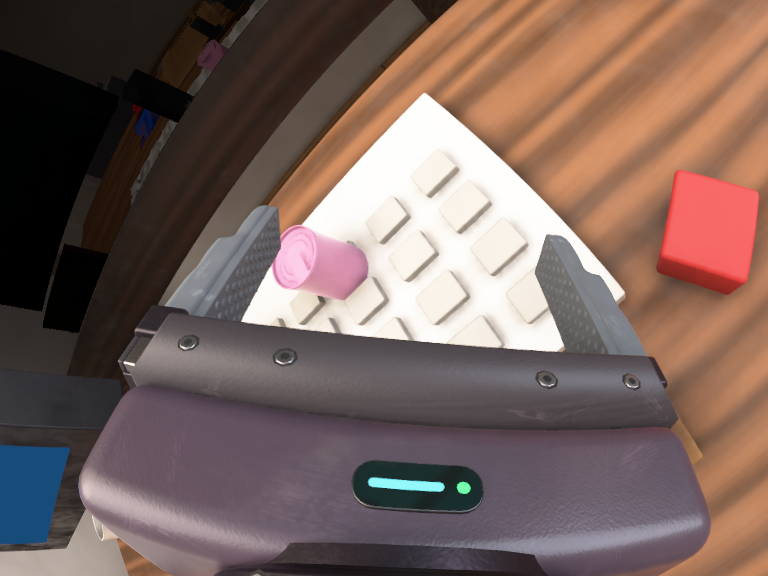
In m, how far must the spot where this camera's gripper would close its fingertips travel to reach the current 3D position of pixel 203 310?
0.09

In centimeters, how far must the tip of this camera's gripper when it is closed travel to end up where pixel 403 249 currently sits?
16.2

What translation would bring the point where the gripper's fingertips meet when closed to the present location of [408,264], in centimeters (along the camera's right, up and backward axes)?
(0.8, -0.1, -15.6)

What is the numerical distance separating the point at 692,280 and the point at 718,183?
0.218 feet

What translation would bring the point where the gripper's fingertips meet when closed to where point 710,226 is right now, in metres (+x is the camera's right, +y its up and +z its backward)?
(0.180, 0.016, -0.014)

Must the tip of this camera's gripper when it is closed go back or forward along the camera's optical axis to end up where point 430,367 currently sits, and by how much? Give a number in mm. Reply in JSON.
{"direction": "back", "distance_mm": 89}

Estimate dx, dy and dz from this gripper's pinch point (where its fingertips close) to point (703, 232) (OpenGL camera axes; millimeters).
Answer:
(176, 12, -16)

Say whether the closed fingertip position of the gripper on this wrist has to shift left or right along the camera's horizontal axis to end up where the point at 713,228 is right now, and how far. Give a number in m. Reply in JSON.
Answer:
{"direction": "right", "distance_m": 0.182}

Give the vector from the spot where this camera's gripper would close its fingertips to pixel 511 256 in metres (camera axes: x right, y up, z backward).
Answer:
(0.079, 0.002, -0.108)

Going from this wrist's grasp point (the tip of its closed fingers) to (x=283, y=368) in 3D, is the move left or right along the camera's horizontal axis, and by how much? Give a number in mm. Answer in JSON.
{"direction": "left", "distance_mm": 30}

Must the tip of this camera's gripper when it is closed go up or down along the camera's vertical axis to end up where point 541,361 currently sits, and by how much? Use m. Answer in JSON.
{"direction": "down", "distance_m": 0.035}

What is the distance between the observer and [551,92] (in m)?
0.30

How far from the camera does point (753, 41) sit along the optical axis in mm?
185

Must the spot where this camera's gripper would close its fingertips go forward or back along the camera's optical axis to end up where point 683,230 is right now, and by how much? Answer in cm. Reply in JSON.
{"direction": "forward", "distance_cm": 2.4}

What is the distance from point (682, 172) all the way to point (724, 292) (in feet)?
0.28

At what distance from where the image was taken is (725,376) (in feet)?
0.63

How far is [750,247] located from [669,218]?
0.183 ft

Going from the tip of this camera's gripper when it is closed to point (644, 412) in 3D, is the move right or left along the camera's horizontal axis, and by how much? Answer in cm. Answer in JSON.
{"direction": "right", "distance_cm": 4.0}

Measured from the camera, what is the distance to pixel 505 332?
272 millimetres

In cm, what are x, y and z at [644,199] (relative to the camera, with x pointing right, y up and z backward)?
(19.2, 6.5, -24.4)
